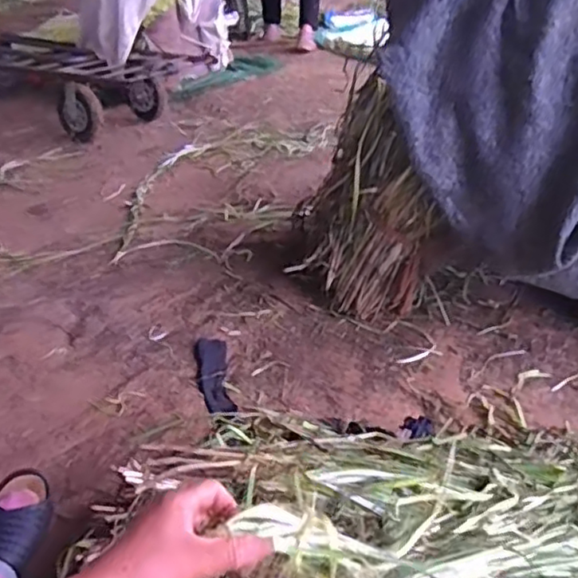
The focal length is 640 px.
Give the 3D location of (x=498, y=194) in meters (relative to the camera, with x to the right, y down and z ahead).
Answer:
(0.348, -0.158, 1.064)

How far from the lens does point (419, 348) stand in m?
1.217

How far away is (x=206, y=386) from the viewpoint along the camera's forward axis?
112.1 centimetres

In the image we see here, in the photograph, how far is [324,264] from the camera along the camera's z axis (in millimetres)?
1275

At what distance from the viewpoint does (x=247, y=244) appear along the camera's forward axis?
4.920 feet

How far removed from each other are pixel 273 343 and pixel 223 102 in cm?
137.2

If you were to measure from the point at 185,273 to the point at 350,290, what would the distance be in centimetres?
37.9

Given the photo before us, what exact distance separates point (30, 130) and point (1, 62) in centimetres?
54.1

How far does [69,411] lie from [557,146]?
925 millimetres

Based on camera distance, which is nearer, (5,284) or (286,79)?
(5,284)

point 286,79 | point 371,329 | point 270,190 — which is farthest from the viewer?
point 286,79

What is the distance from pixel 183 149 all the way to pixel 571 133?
4.135 feet

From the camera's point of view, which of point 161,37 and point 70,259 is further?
point 161,37

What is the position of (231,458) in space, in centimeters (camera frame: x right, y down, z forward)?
(-7.8, 23.0, 86.4)

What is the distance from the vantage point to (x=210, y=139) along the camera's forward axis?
6.745 ft

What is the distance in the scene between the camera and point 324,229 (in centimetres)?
126.1

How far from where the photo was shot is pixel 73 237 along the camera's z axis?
155.2 cm

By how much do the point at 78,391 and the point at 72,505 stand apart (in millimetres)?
224

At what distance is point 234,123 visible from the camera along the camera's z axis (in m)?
2.165

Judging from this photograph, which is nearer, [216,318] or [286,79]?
[216,318]

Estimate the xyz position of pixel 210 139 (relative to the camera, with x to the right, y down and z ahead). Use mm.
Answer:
(-256, -484, 2056)

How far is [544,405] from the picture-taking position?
43.31 inches

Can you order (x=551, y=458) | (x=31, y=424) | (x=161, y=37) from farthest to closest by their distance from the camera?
(x=161, y=37) → (x=31, y=424) → (x=551, y=458)
